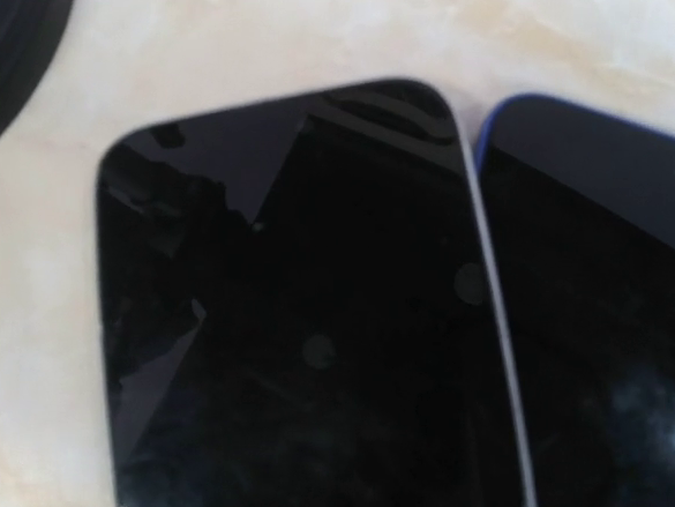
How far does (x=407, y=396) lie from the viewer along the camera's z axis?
9.5 centimetres

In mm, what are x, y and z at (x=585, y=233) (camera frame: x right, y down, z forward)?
(47, -4, 107)

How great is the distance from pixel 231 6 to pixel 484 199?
0.232 feet

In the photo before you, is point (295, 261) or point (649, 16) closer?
point (295, 261)

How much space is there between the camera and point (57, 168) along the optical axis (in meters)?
0.116

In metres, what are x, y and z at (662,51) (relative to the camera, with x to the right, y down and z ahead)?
(0.079, -0.049, 0.128)

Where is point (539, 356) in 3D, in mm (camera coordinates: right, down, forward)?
(35, 18, 99)

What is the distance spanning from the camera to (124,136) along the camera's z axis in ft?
0.376

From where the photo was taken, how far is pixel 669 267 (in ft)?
0.350

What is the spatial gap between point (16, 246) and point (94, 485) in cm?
5.1

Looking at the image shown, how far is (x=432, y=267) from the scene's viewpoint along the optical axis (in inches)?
3.95

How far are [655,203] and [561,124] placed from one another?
0.98 inches

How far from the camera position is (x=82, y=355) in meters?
0.108

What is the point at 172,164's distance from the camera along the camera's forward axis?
0.108 metres

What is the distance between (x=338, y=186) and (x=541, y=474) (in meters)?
0.061

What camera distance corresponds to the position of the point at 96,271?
0.109 m

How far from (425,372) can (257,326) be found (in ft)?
0.095

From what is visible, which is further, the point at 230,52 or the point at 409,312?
the point at 230,52

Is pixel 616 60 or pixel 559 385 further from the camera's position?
pixel 616 60

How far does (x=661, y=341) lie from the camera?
0.103 meters

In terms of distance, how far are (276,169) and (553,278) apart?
2.13 inches
